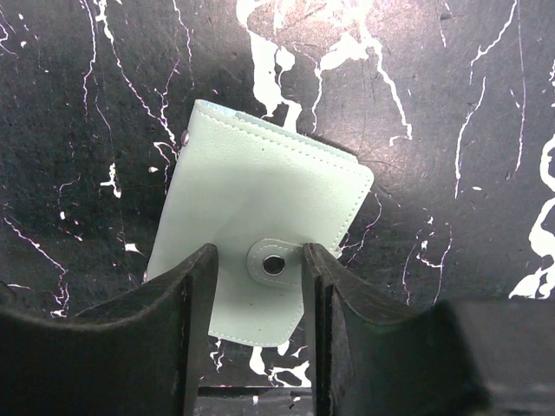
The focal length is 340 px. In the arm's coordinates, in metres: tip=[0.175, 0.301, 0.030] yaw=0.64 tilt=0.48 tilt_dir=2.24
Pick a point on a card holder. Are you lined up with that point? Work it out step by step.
Card holder: pixel (258, 190)
Going straight down, the gripper lands at: (259, 248)
Offset right in the image: about 0.000 m
Offset up in the image: about 0.026 m
Image right, in the arm's axes = (cos(yaw), sin(yaw)) = (cos(0.64), sin(0.64)) = (0.802, 0.597)
Image up, in the arm's axes = (-sin(yaw), cos(yaw)) = (-0.597, 0.802)
Move = offset right * image right + offset up * image up = 0.000 * (0.802, 0.597) + 0.026 * (-0.597, 0.802) = (-0.016, 0.021) m
Target = tip + move = (0.175, 0.301) + (-0.016, 0.021) = (0.159, 0.322) m
Length of the move = sqrt((-0.016)^2 + 0.021^2) = 0.026 m
Lined up (within 0.02 m)? 0.026 >= 0.02, so no
